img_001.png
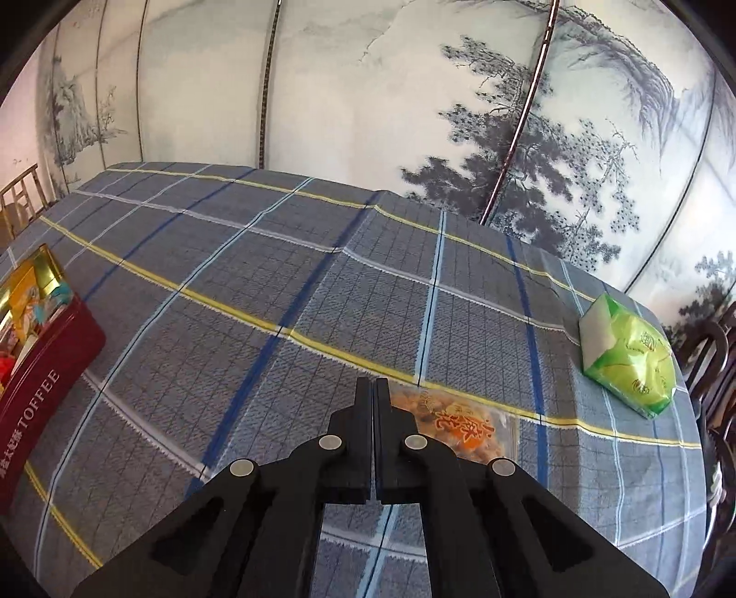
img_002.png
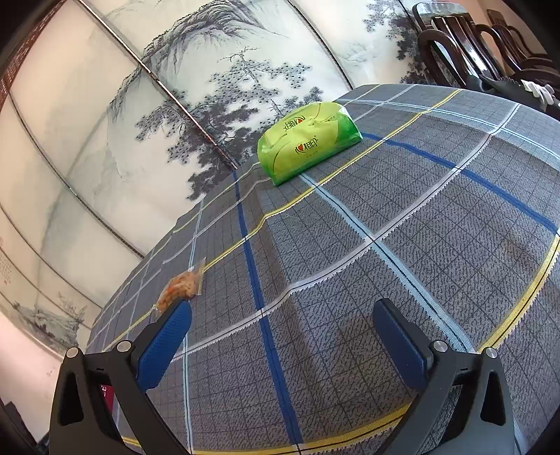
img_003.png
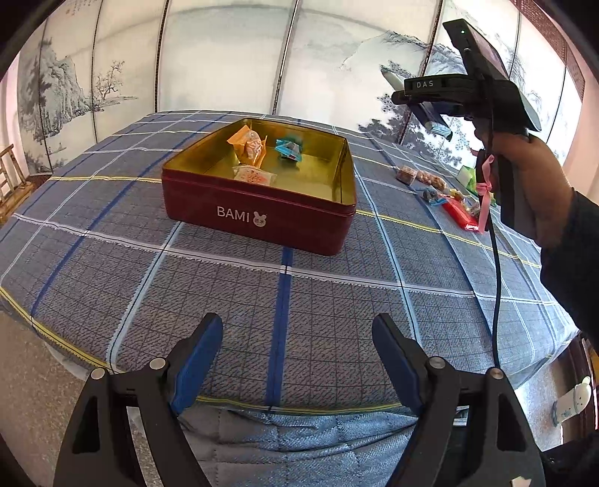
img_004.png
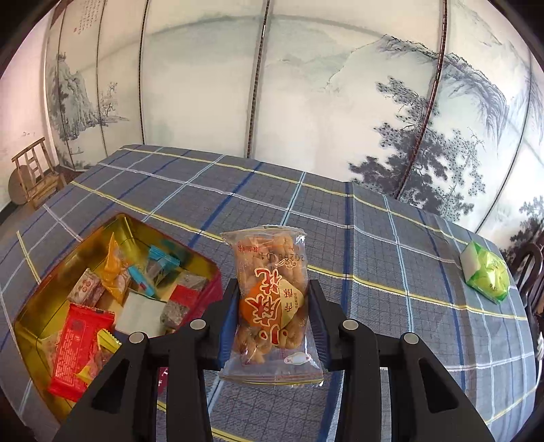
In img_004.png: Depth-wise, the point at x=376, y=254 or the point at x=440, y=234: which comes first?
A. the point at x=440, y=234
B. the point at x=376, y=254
B
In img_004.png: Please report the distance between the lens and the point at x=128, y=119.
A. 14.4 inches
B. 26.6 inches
B
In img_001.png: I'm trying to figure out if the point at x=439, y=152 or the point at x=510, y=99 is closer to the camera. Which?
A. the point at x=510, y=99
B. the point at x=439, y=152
A
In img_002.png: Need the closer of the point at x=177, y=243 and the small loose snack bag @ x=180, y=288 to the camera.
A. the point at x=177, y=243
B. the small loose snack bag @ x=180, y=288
B
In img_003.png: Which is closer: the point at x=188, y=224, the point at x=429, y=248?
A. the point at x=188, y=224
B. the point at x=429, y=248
A
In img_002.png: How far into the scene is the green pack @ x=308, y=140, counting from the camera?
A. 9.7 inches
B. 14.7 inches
A
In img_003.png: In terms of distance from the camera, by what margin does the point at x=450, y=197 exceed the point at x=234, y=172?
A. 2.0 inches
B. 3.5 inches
B
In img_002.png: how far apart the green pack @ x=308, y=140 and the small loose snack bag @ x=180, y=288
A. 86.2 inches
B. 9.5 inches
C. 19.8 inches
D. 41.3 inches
B
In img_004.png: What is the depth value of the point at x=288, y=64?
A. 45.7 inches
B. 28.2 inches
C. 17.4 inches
C
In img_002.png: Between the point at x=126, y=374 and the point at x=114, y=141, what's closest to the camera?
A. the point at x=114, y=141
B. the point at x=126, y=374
B
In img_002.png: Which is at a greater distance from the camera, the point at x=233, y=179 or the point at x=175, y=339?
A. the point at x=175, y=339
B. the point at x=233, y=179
B
